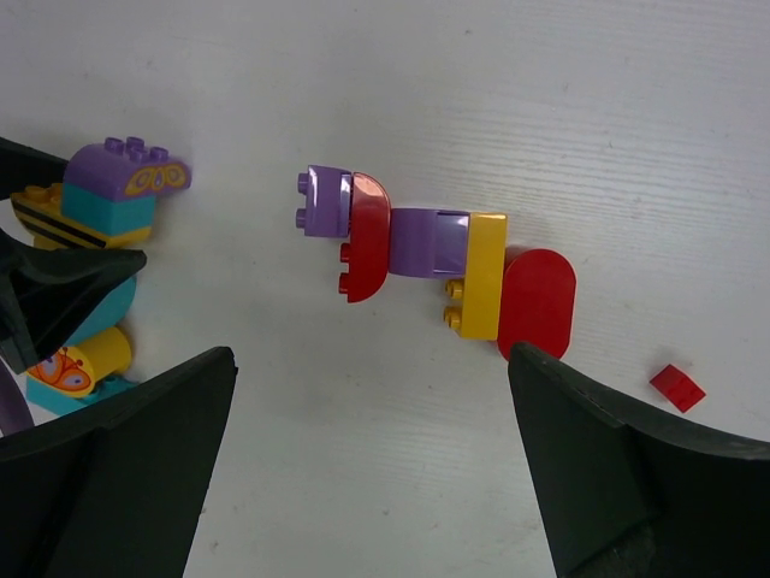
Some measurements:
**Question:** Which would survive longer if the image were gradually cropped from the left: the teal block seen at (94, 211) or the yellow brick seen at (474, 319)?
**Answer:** The yellow brick.

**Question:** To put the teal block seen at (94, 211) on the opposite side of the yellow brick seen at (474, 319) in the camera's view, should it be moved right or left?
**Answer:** Right.

